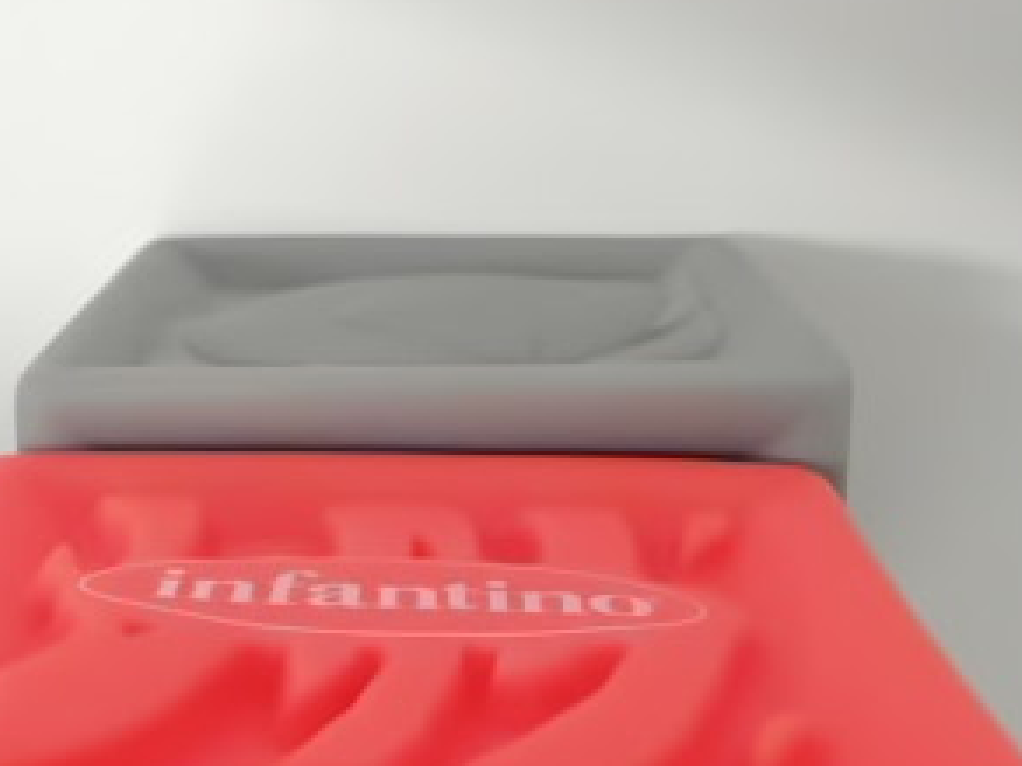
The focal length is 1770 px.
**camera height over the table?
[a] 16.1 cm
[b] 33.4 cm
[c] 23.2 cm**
a

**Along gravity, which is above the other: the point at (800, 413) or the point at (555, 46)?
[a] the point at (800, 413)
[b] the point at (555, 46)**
a

